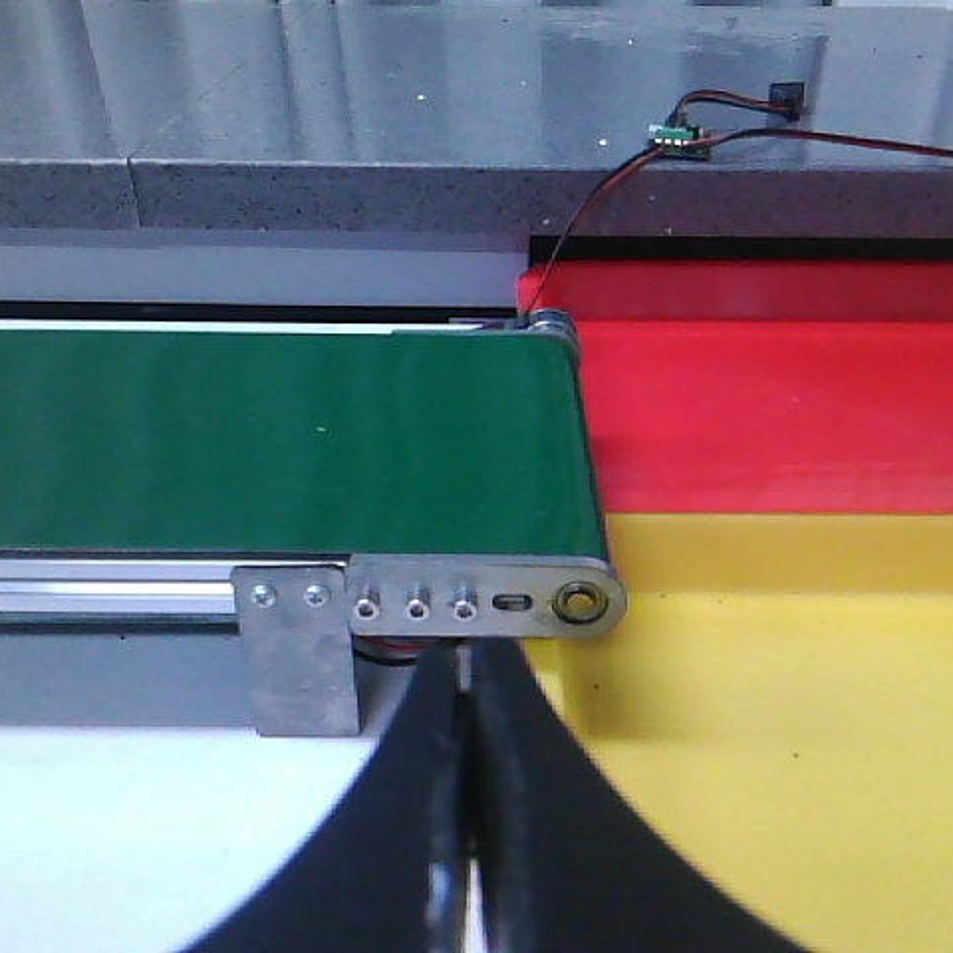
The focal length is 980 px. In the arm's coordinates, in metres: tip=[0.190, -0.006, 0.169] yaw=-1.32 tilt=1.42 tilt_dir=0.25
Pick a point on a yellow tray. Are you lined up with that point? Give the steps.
Yellow tray: pixel (844, 705)
Spot straight below the gripper: below the image
Error right in the image: about 0.120 m
Error up in the image: about 0.157 m
Image right, in the arm's axes = (cos(yaw), sin(yaw)) = (cos(-1.32), sin(-1.32)) = (0.248, -0.969)
Image up, in the arm's axes = (-sin(yaw), cos(yaw)) = (0.969, 0.248)
Move = error right * image right + error up * image up = 0.120 * (0.248, -0.969) + 0.157 * (0.969, 0.248) = (0.182, -0.077) m
Goal = tip + move = (0.190, -0.006) + (0.182, -0.077) = (0.372, -0.083) m
Length of the move = sqrt(0.182^2 + (-0.077)^2) = 0.198 m
Lined up (within 0.02 m)? 0.198 >= 0.02, so no
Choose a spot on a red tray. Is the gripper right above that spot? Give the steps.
Red tray: pixel (751, 386)
Spot straight below the gripper: below the image
Error right in the image: about 0.146 m
Error up in the image: about 0.381 m
Image right, in the arm's axes = (cos(yaw), sin(yaw)) = (cos(-1.32), sin(-1.32)) = (0.248, -0.969)
Image up, in the arm's axes = (-sin(yaw), cos(yaw)) = (0.969, 0.248)
Move = error right * image right + error up * image up = 0.146 * (0.248, -0.969) + 0.381 * (0.969, 0.248) = (0.405, -0.047) m
Goal = tip + move = (0.190, -0.006) + (0.405, -0.047) = (0.595, -0.053) m
Length of the move = sqrt(0.405^2 + (-0.047)^2) = 0.408 m
Lined up (within 0.02 m)? 0.408 >= 0.02, so no
